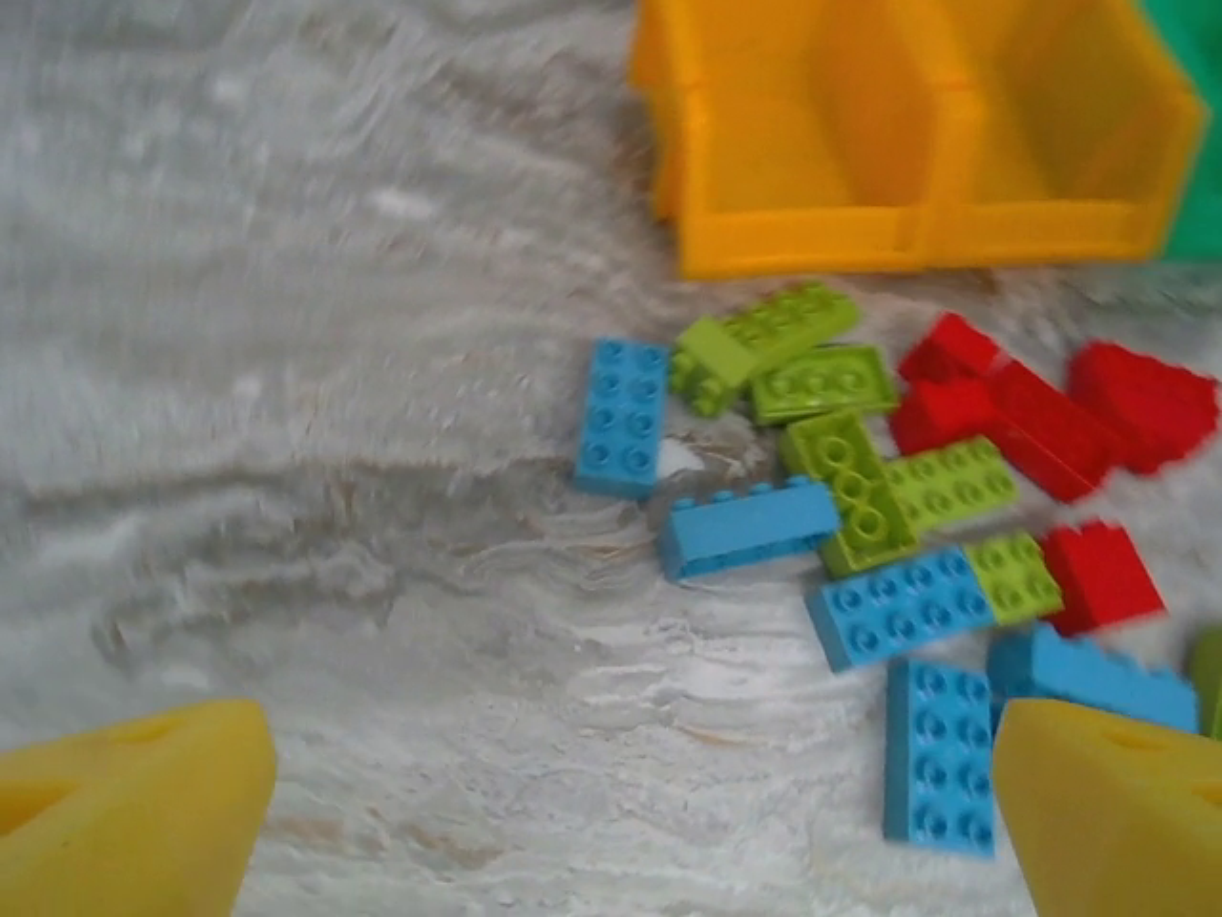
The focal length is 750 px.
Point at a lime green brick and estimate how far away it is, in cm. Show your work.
Pixel: (1020, 587)
Edge pixels: (997, 537), (1033, 617)
Apparent size = √((1033 - 997)² + (617 - 537)²) = 88 px
Actual size ≈ 3.4 cm
Distance from the camera = focal length × actual size / apparent size = 750 × 3.4 / 88 = 29.0 cm
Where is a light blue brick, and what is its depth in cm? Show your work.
Pixel: (625, 396)
Edge pixels: (612, 496), (634, 343)
Apparent size = √((634 - 612)² + (496 - 343)²) = 155 px
Actual size ≈ 6.6 cm
Distance from the camera = focal length × actual size / apparent size = 750 × 6.6 / 155 = 31.9 cm
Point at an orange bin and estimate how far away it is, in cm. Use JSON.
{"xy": [812, 132], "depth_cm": 40.7}
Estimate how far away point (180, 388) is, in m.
0.304
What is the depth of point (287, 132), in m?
0.364
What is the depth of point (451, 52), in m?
0.401
